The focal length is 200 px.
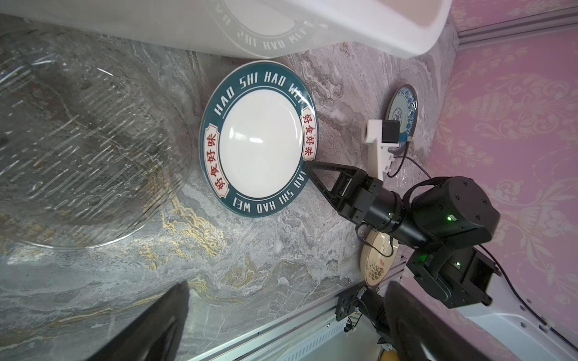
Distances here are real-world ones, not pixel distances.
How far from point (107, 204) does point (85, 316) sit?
106 millimetres

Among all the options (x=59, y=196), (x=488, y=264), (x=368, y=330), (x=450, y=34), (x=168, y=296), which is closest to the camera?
(x=168, y=296)

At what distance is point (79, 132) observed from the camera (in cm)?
16.4

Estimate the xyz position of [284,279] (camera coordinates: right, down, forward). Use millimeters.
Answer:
(-3, 170, 361)

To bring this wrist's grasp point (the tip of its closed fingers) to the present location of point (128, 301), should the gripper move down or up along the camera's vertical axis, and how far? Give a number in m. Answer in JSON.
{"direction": "down", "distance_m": 0.073}

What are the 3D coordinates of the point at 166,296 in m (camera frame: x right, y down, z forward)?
(-0.049, 0.045, 0.082)

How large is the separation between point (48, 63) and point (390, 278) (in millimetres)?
863

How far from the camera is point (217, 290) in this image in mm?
280

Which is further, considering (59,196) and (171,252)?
(171,252)

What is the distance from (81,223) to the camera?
178 mm

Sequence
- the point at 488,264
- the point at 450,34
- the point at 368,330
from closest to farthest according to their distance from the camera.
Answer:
the point at 488,264 < the point at 450,34 < the point at 368,330

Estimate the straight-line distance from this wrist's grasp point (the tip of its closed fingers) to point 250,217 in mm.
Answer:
176

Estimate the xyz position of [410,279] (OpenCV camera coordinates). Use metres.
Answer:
(0.461, 0.358, 0.753)

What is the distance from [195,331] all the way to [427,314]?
30.4 cm

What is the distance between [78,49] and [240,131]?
0.144 meters

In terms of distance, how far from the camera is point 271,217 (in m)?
0.312

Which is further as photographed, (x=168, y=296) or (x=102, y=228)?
(x=102, y=228)

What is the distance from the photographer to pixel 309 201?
1.174 ft

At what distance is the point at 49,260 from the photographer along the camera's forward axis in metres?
0.171

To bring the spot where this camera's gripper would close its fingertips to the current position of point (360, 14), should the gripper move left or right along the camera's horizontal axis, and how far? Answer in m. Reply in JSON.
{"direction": "right", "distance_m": 0.031}

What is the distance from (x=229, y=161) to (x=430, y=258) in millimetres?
290

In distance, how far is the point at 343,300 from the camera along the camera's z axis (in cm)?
49.7

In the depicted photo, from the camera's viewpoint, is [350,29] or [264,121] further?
[264,121]

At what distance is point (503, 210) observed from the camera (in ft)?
1.918

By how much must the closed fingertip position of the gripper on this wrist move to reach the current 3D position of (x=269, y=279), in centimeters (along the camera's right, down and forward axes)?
(-2.8, 10.8, 24.4)

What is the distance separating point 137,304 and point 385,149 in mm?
360

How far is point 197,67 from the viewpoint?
0.208 meters
